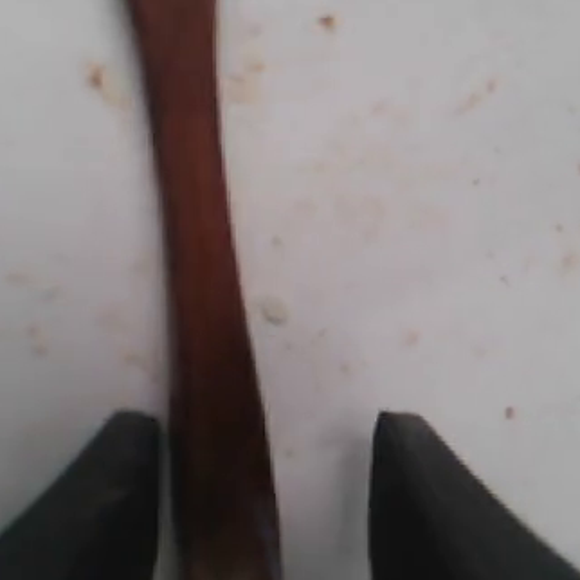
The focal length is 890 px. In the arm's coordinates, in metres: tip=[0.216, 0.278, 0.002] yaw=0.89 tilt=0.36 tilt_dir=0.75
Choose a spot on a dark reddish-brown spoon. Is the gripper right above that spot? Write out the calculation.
Dark reddish-brown spoon: pixel (195, 206)
Spot straight below the gripper: (257, 454)
Offset right in the image: about -0.008 m
Offset up in the image: about 0.036 m
Image right, in the arm's axes = (cos(yaw), sin(yaw)) = (cos(0.89), sin(0.89)) = (0.629, 0.777)
Image up, in the arm's axes = (-sin(yaw), cos(yaw)) = (-0.777, 0.629)
Move = offset right * image right + offset up * image up = -0.008 * (0.629, 0.777) + 0.036 * (-0.777, 0.629) = (-0.033, 0.016) m
Target = tip + move = (0.216, 0.278) + (-0.033, 0.016) = (0.183, 0.294) m
Length of the move = sqrt((-0.033)^2 + 0.016^2) = 0.037 m
Lined up (within 0.02 m)? 0.037 >= 0.02, so no
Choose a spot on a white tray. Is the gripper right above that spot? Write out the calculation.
White tray: pixel (510, 116)
Spot straight below the gripper: (257, 454)
Offset right in the image: about 0.042 m
Offset up in the image: about 0.042 m
Image right, in the arm's axes = (cos(yaw), sin(yaw)) = (cos(0.89), sin(0.89)) = (0.629, 0.777)
Image up, in the arm's axes = (-sin(yaw), cos(yaw)) = (-0.777, 0.629)
Move = offset right * image right + offset up * image up = 0.042 * (0.629, 0.777) + 0.042 * (-0.777, 0.629) = (-0.006, 0.059) m
Target = tip + move = (0.216, 0.278) + (-0.006, 0.059) = (0.210, 0.337) m
Length of the move = sqrt((-0.006)^2 + 0.059^2) = 0.059 m
Lined up (within 0.02 m)? 0.059 >= 0.02, so no
